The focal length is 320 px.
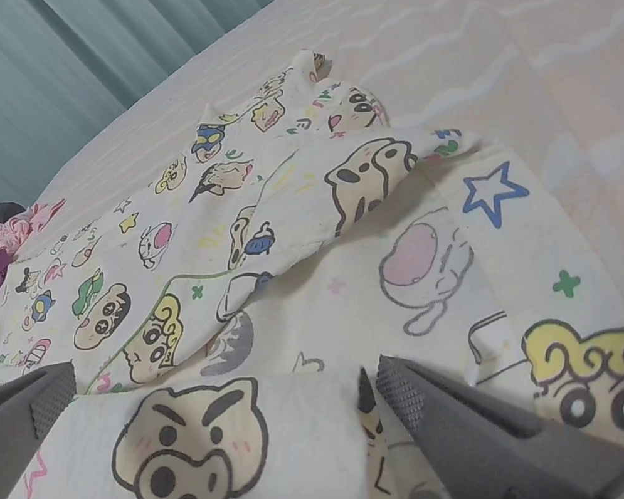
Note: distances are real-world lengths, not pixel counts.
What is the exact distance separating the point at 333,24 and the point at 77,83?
161.4cm

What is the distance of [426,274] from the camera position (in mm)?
118

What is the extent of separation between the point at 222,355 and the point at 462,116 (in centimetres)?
15.7

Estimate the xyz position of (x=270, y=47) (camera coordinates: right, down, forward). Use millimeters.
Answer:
(-50, -313, 448)

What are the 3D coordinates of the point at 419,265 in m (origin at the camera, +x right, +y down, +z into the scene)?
(0.039, 0.006, 0.121)

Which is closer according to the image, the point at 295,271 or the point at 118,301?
the point at 295,271

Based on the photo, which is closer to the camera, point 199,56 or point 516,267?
point 516,267

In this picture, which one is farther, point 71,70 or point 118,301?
point 71,70

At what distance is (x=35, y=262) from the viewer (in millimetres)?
356

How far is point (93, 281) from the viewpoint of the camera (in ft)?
0.776

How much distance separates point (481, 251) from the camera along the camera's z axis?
0.356ft

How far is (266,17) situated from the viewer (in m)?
0.723

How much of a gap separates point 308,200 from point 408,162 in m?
0.045

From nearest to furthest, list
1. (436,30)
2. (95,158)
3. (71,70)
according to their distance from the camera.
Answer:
1. (436,30)
2. (95,158)
3. (71,70)

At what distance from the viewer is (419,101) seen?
0.585 ft

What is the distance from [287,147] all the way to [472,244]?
135 mm

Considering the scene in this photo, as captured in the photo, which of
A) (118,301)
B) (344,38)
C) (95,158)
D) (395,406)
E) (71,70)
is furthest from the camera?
(71,70)

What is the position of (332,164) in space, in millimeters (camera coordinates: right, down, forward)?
(10, -39, 150)

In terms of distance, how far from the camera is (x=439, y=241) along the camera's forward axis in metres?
0.122

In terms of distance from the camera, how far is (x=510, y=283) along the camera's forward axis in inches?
3.81

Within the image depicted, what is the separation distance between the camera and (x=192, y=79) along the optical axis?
0.666m

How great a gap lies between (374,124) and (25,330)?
38.9cm

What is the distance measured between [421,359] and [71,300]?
283mm
